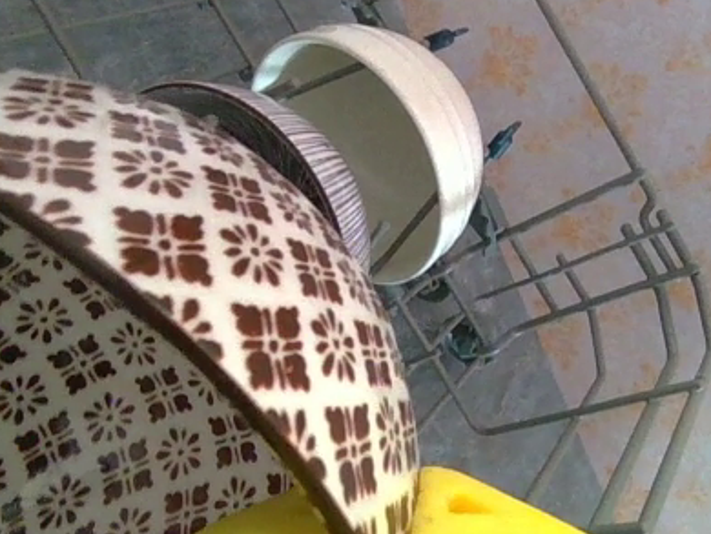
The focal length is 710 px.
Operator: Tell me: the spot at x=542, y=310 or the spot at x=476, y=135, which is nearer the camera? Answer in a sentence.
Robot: Of the spot at x=542, y=310 and the spot at x=476, y=135, nearest the camera position is the spot at x=476, y=135.
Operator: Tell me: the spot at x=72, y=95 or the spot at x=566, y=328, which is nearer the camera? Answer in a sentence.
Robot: Of the spot at x=72, y=95 and the spot at x=566, y=328, nearest the camera position is the spot at x=72, y=95.
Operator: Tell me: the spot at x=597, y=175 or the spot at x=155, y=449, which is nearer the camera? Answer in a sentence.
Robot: Of the spot at x=597, y=175 and the spot at x=155, y=449, nearest the camera position is the spot at x=155, y=449.
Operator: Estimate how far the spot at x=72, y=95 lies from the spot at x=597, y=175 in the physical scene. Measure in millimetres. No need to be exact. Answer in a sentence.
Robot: The segment joining the spot at x=597, y=175 and the spot at x=72, y=95 has a length of 489 millimeters.
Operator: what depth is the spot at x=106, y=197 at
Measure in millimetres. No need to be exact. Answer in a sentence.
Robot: Judging by eye, the spot at x=106, y=197 is 62 millimeters from the camera.
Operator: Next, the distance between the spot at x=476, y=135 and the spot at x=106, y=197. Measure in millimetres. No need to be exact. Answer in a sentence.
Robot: From the spot at x=476, y=135 to the spot at x=106, y=197 it is 244 millimeters.
